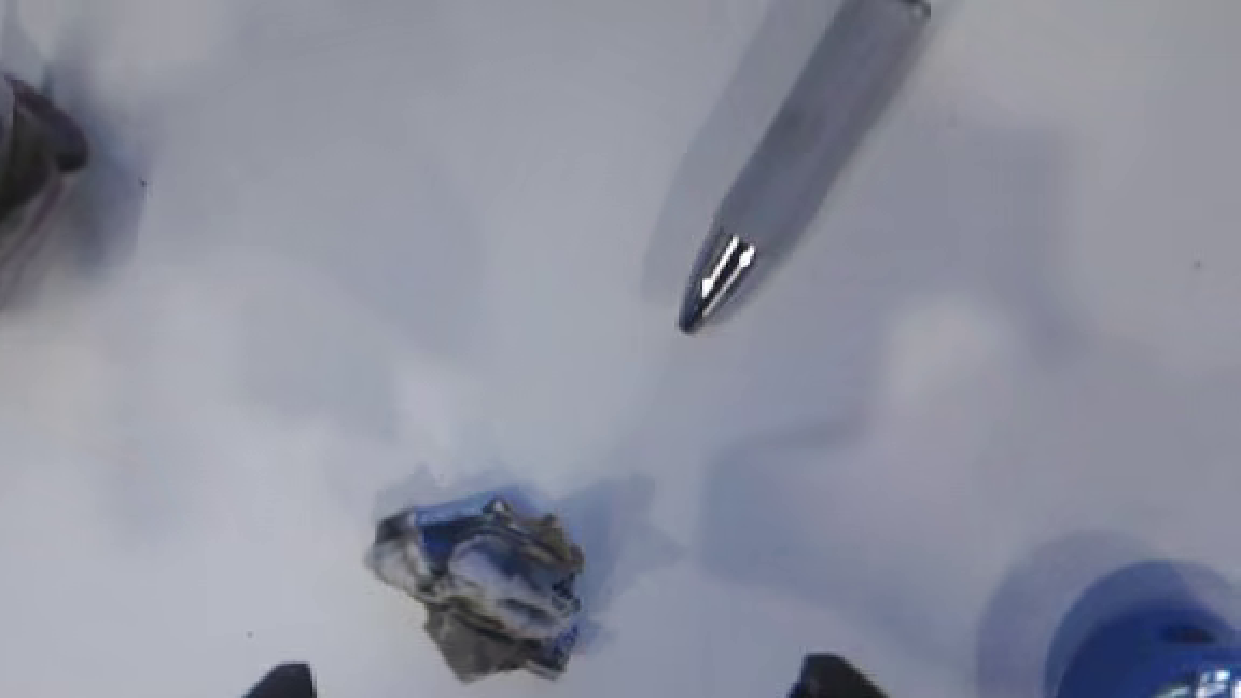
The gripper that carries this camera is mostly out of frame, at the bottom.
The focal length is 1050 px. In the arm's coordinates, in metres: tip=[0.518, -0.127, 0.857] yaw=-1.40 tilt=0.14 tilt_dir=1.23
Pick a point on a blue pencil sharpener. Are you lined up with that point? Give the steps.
Blue pencil sharpener: pixel (1147, 696)
Spot straight below the gripper: (582, 486)
Offset right in the picture ≈ 0.087 m
Offset up in the picture ≈ -0.023 m
Picture right, in the arm's axes = (cos(yaw), sin(yaw)) = (cos(-1.40), sin(-1.40)) = (0.170, -0.985)
Picture up, in the arm's axes = (-sin(yaw), cos(yaw)) = (0.985, 0.170)
Move = offset right * picture right + offset up * picture up = 0.087 * (0.170, -0.985) + (-0.023) * (0.985, 0.170) = (-0.008, -0.090) m
Goal = tip + move = (0.518, -0.127) + (-0.008, -0.090) = (0.510, -0.217) m
Distance to move = sqrt((-0.008)^2 + (-0.090)^2) = 0.090 m
Lined up (within 0.02 m)? 0.090 >= 0.02, so no
